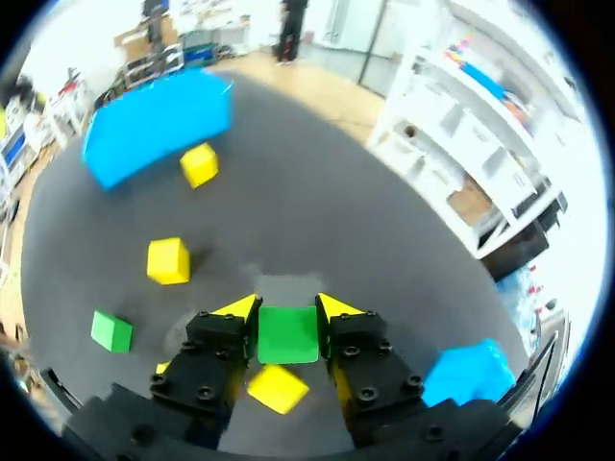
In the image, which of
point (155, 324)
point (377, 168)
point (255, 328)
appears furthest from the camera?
point (377, 168)

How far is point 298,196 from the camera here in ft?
0.761

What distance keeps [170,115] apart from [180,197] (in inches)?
4.40

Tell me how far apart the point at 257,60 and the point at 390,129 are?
302.0 cm

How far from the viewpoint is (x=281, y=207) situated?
0.220 meters

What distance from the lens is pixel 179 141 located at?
0.239 m

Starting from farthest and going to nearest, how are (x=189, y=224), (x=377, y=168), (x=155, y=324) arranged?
(x=377, y=168) → (x=189, y=224) → (x=155, y=324)

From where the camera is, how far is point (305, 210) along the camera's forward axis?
8.76 inches

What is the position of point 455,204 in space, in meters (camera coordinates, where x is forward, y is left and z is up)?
(1.082, -1.110, 0.140)

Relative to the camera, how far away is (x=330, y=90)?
212.0cm

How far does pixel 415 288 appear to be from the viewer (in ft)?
0.622

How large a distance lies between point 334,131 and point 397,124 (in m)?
1.063

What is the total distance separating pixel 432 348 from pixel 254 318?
0.663 feet

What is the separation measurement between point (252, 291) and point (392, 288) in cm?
14.0

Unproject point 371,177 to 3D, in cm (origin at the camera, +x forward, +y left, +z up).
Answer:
(26.8, -10.7, 6.7)

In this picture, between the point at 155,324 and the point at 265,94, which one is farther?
the point at 265,94

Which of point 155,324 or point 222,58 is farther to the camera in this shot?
point 222,58

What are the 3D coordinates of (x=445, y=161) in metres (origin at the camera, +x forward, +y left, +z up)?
(1.000, -0.961, 0.402)

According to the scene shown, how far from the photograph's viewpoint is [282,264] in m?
0.188

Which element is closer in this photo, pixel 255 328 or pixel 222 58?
pixel 255 328

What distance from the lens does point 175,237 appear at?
0.606 feet

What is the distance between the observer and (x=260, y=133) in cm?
28.8

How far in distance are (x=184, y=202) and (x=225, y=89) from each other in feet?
0.536
